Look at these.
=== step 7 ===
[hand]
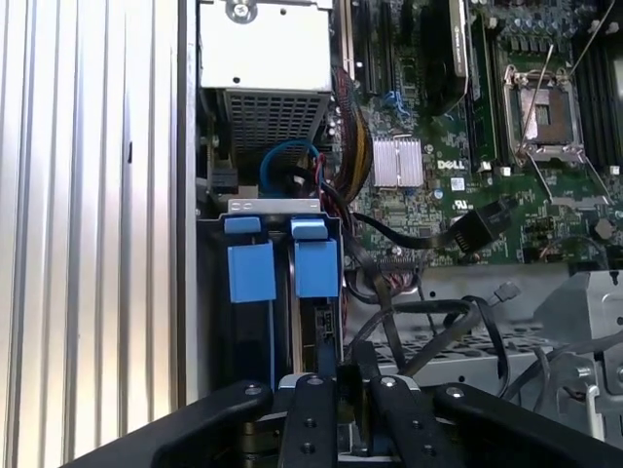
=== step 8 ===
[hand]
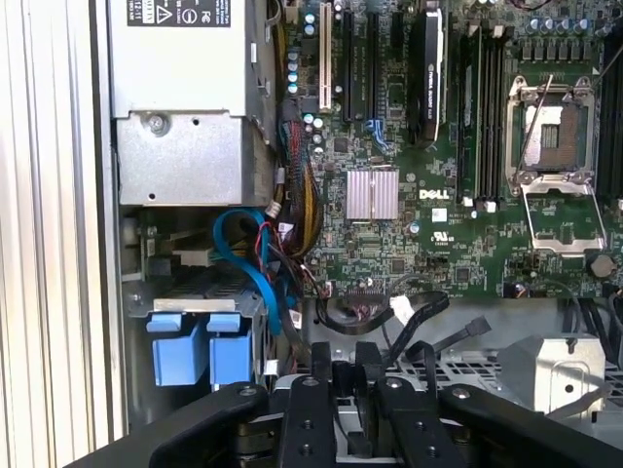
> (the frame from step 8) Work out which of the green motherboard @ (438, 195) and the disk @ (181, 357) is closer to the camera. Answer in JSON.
{"value": "disk"}
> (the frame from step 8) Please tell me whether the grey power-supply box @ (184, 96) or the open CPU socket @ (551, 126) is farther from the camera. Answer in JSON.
{"value": "open CPU socket"}
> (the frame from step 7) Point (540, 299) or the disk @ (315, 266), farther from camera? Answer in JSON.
{"value": "point (540, 299)"}
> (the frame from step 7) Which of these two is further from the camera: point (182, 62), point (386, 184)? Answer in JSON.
{"value": "point (386, 184)"}
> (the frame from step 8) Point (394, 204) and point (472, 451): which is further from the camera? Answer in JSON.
{"value": "point (394, 204)"}
